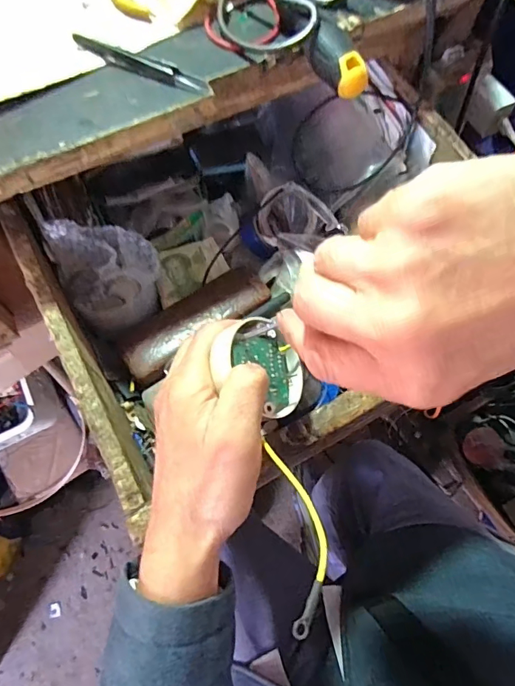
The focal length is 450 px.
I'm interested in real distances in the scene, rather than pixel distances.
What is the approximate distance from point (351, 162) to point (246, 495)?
0.35m

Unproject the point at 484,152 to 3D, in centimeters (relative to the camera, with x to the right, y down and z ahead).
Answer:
(27.4, -23.1, 55.2)

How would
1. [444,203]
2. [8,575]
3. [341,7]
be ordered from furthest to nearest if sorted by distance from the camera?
[8,575], [341,7], [444,203]

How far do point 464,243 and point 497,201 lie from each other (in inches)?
0.66

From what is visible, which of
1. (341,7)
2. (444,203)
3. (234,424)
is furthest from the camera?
(341,7)

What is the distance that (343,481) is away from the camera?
0.58 metres

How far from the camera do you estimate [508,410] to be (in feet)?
2.63

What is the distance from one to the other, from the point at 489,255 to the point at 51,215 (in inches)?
15.30

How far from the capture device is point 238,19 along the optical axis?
351 millimetres

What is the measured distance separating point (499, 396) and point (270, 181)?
60.7 cm

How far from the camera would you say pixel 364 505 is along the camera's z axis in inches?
21.08

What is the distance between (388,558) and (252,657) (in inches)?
6.71

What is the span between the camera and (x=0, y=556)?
903mm

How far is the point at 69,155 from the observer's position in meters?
0.30

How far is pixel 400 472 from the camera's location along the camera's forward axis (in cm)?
53.2

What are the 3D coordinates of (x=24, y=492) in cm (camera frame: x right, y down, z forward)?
(-42.5, 27.2, 81.2)

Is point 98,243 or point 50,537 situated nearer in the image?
point 98,243

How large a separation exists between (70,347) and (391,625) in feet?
1.19

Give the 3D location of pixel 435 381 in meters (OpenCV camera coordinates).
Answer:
(0.064, 0.014, 0.162)

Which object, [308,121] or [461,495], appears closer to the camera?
[308,121]

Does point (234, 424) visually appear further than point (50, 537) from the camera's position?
No

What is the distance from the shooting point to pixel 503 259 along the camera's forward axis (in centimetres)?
14.9

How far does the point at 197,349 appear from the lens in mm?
268
